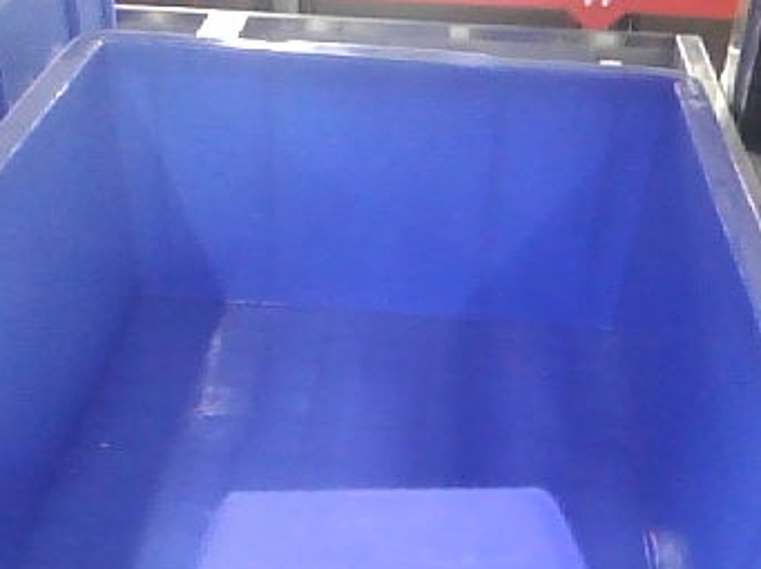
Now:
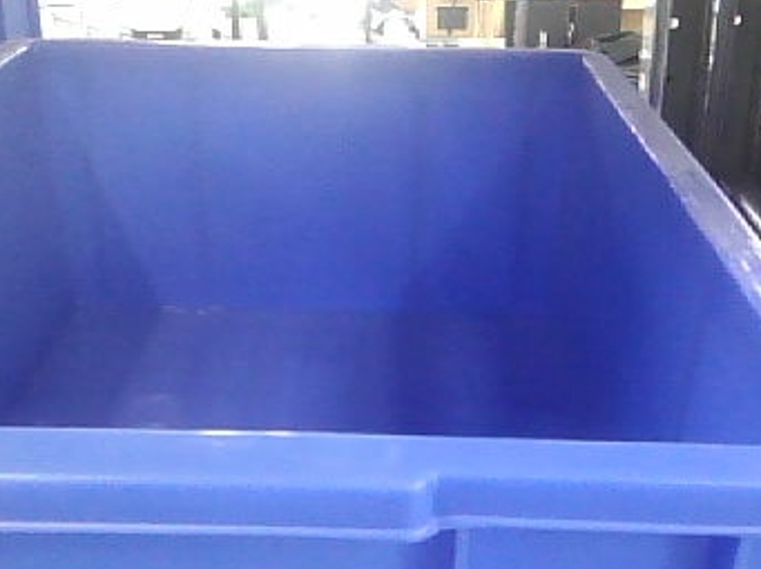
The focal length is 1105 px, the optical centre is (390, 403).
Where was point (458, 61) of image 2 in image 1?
[546, 76]
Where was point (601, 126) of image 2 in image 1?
[689, 180]
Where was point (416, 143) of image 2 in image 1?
[493, 157]
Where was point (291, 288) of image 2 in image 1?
[356, 290]
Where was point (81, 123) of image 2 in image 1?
[152, 122]
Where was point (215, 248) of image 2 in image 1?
[282, 248]
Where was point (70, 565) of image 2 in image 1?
out of view
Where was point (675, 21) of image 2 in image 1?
out of view
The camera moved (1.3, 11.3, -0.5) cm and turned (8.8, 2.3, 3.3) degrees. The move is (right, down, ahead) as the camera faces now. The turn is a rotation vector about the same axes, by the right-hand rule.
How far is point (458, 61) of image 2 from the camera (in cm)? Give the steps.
Match in image 1: (546, 76)
Lens distortion: small
Corrected for the turn = (546, 76) rotated by (-8.8, -2.3, -3.3) degrees = (483, 248)
Shift in y = 248 − 61 = 187 px
Pixels from centre = 248 − 403 = -155 px
Depth = (focal length × move down − pixels from centre × move ahead) ÷ shift = (1105 × 11.3 − (-155) × (-0.5)) ÷ 187 = (12486.5 − 77.5) ÷ 187 = 12409 ÷ 187 = 66.4 cm
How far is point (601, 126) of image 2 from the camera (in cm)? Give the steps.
Match in image 1: (689, 180)
Lens distortion: small
Corrected for the turn = (689, 180) rotated by (-8.8, -2.3, -3.3) degrees = (628, 339)
Shift in y = 339 − 126 = 213 px
Pixels from centre = 339 − 403 = -64 px
Depth = (focal length × move down − pixels from centre × move ahead) ÷ shift = (1105 × 11.3 − (-64) × (-0.5)) ÷ 213 = (12486.5 − 32) ÷ 213 = 12454.5 ÷ 213 = 58.5 cm
